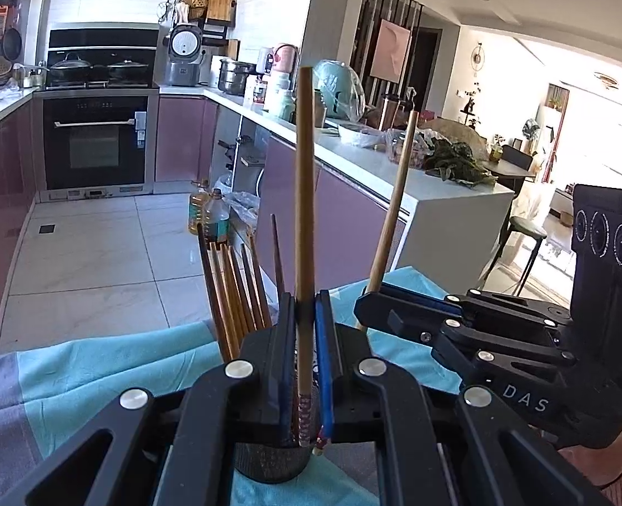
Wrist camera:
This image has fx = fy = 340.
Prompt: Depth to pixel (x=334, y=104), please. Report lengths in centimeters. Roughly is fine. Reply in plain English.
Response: The camera sees pixel (x=334, y=104) at a depth of 164 centimeters.

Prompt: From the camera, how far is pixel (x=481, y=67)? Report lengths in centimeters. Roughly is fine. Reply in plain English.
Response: Pixel (x=481, y=67) has a depth from the camera of 402 centimeters.

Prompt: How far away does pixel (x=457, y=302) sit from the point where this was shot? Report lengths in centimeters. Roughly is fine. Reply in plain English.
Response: Pixel (x=457, y=302) has a depth from the camera of 16 centimeters.

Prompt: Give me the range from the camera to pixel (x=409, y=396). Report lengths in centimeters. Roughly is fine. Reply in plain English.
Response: Pixel (x=409, y=396) appears at a camera distance of 7 centimeters.

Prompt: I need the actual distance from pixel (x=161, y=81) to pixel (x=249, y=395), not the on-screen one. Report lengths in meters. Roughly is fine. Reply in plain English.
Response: The 3D distance between pixel (x=161, y=81) and pixel (x=249, y=395) comes to 2.54 meters.

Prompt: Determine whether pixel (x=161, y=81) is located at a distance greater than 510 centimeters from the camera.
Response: no

